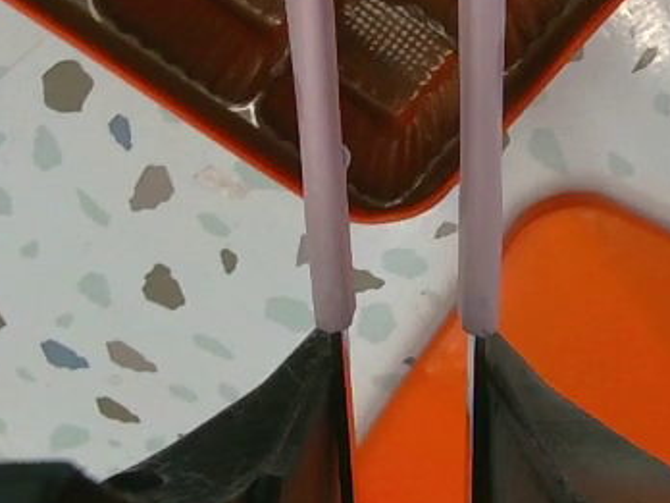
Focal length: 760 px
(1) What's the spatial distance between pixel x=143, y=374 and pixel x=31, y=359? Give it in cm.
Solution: 4.4 cm
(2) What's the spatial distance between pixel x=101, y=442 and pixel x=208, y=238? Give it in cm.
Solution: 11.9 cm
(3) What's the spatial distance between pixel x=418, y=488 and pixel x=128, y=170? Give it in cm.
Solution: 17.3 cm
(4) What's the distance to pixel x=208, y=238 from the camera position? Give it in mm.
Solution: 266 mm
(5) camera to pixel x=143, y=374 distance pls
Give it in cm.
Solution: 30.5 cm
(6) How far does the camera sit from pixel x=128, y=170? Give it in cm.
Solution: 25.6 cm
